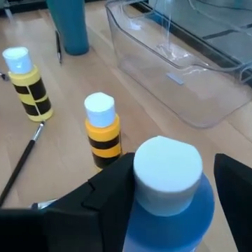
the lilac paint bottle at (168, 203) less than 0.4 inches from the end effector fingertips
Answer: No
